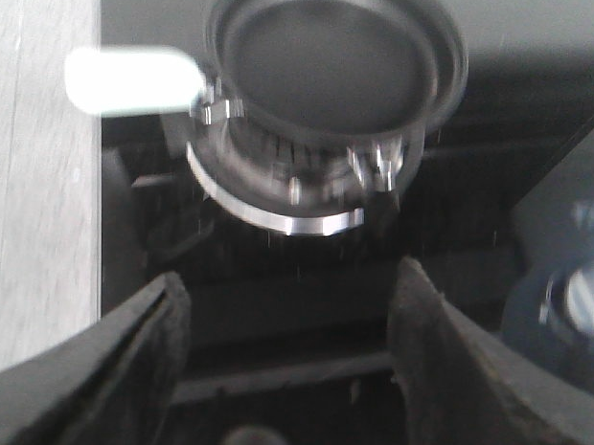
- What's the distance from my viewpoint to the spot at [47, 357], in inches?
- 2.9 in or so.
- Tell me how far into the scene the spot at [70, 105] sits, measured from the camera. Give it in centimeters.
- I'd estimate 35.4 cm.
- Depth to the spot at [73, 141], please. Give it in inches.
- Somewhere near 13.5 in.
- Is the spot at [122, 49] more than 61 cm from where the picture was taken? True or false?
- False
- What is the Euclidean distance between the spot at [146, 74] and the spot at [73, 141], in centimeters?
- About 13.8 cm.
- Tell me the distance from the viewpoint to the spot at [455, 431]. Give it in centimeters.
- About 8.4 cm from the camera.
